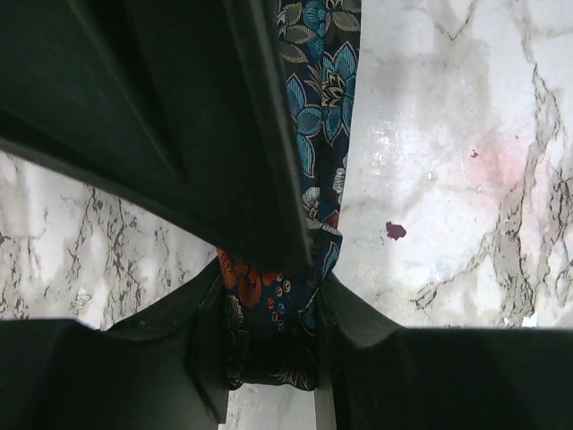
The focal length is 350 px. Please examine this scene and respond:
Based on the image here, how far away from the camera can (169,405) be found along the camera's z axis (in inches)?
2.42

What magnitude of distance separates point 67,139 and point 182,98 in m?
0.025

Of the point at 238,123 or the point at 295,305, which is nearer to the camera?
the point at 238,123

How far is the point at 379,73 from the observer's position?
153mm

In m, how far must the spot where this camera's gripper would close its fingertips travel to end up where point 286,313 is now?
0.048

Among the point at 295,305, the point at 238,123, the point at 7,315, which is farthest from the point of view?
the point at 7,315

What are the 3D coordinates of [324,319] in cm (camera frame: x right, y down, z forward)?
(0.8, 2.2, 7.8)

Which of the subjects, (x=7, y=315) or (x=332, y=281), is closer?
(x=332, y=281)

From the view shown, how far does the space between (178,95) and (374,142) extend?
111mm

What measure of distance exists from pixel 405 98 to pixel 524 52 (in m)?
0.058

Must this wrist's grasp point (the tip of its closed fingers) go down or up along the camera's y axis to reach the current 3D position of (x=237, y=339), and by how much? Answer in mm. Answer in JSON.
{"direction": "down", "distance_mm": 18}

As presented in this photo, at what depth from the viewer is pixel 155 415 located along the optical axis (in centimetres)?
5.7

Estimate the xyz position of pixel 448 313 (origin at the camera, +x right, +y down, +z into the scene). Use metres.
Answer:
(0.072, 0.043, 0.158)

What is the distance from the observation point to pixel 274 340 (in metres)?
0.103

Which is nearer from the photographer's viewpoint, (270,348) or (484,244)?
(270,348)

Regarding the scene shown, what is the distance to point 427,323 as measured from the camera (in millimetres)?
158

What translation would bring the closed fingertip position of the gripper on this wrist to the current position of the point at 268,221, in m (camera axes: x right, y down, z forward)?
(0.002, -0.018, -0.070)

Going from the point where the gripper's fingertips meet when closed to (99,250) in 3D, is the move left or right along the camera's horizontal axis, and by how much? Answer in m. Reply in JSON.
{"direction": "left", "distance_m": 0.076}

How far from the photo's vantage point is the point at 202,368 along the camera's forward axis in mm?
71

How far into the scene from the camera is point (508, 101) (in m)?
0.156

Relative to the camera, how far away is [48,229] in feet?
0.492

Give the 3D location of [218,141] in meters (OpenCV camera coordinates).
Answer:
(-0.013, -0.015, 0.066)

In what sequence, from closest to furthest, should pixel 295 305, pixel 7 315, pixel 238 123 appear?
pixel 238 123
pixel 295 305
pixel 7 315

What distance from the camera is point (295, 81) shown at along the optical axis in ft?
0.433

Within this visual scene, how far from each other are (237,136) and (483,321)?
150 millimetres

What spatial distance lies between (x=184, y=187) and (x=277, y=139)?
0.076ft

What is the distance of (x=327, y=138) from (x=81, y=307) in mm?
128
